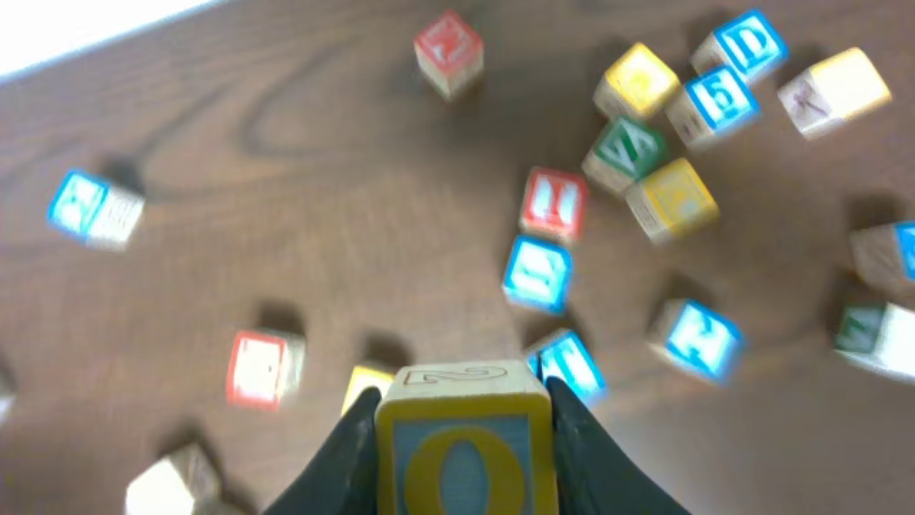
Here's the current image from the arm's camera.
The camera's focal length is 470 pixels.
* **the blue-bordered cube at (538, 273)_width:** 0.035 m.
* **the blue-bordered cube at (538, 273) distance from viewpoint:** 0.251 m.
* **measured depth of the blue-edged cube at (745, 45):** 0.262 m.
